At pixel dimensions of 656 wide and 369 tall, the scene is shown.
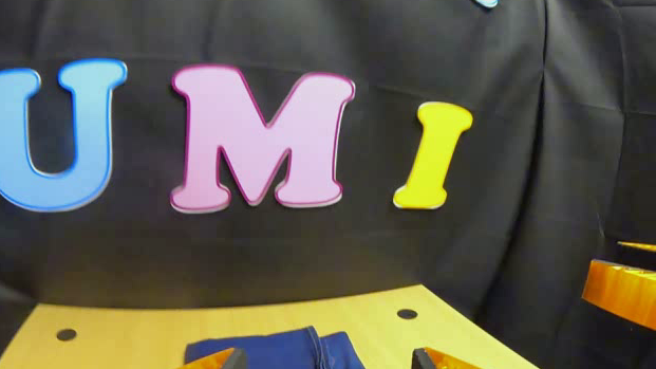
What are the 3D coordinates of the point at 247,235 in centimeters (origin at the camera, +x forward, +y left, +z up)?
(67.1, 16.5, -11.7)

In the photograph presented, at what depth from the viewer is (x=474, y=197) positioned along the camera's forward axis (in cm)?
82.7

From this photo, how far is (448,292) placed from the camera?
90.5 centimetres

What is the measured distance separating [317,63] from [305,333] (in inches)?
24.35

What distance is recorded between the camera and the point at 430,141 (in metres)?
0.734

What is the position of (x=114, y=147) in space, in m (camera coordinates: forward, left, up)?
(0.517, 0.381, 0.080)

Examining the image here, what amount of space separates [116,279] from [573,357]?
1.282 m

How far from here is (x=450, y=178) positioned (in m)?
0.784

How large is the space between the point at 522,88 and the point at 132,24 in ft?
3.058

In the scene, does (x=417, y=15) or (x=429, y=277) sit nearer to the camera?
(x=417, y=15)

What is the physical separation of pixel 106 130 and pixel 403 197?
0.635 metres

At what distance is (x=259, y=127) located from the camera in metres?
0.601

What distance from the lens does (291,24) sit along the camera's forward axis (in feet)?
1.845

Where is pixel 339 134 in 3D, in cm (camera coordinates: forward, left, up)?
(66.1, -2.3, 11.2)

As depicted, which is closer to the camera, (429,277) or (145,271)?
(145,271)

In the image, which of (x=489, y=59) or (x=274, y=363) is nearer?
(x=274, y=363)

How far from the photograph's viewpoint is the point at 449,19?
0.663 m

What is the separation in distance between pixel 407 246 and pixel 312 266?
245 mm

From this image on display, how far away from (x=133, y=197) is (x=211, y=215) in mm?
161

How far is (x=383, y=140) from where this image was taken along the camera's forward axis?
0.696 m

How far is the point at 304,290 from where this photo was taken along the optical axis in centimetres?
77.1
